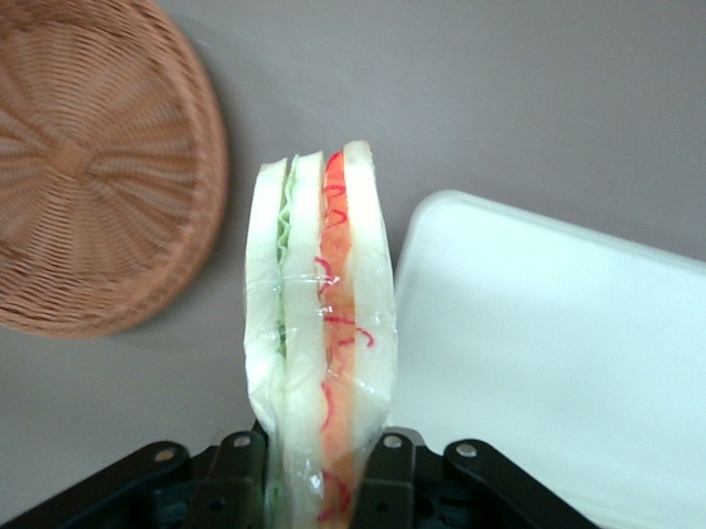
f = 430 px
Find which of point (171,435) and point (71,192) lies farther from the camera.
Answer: Point (171,435).
